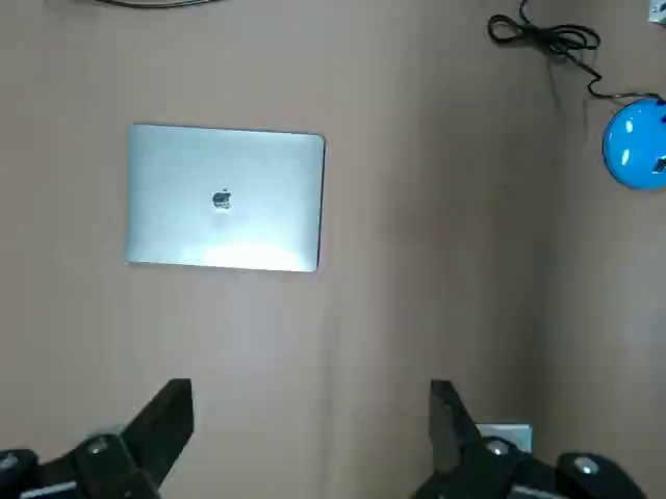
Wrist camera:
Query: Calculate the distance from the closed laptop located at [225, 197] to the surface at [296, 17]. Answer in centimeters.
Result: 29.5 centimeters.
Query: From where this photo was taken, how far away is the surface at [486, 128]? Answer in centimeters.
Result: 62.9 centimeters.
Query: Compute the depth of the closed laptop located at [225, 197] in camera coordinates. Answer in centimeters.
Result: 62.7 centimeters.
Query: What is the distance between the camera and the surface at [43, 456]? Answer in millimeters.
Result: 652 millimeters.
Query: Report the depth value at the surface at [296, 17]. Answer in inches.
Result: 24.0 inches.
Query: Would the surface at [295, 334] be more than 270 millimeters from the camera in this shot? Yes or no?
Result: Yes.
